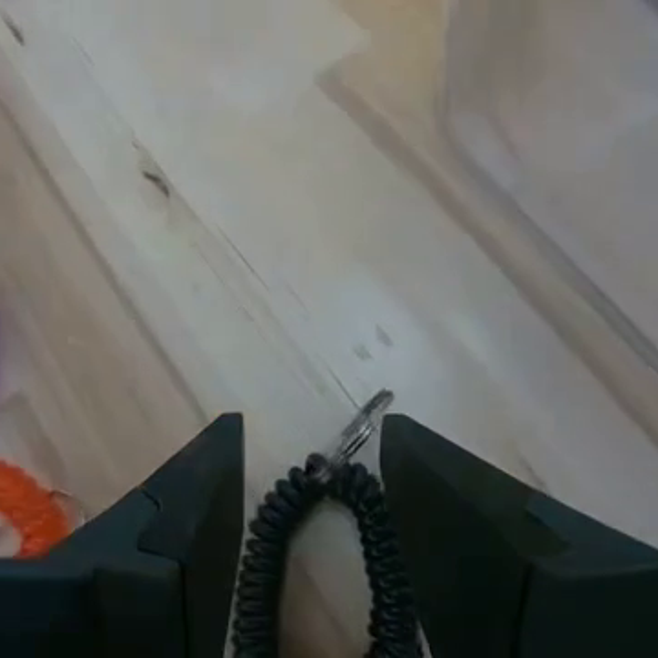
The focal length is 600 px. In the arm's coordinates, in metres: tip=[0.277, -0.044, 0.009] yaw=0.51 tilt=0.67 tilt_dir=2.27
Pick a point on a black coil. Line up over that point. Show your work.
Black coil: pixel (346, 483)
Spot straight below the gripper: (319, 447)
Gap right in the picture ≈ 0.006 m
Gap up in the picture ≈ -0.008 m
Picture right, in the arm's axes = (cos(yaw), sin(yaw)) = (cos(0.51), sin(0.51)) = (0.873, 0.488)
Picture up, in the arm's axes = (-sin(yaw), cos(yaw)) = (-0.488, 0.873)
Move = gap right × picture right + gap up × picture up = 0.006 × (0.873, 0.488) + (-0.008) × (-0.488, 0.873) = (0.009, -0.004) m
Target = tip + move = (0.277, -0.044) + (0.009, -0.004) = (0.286, -0.048) m
Distance to move = √(0.009² + (-0.004)²) = 0.010 m
Lined up to begin with (within 0.02 m)? 0.010 < 0.02, so yes
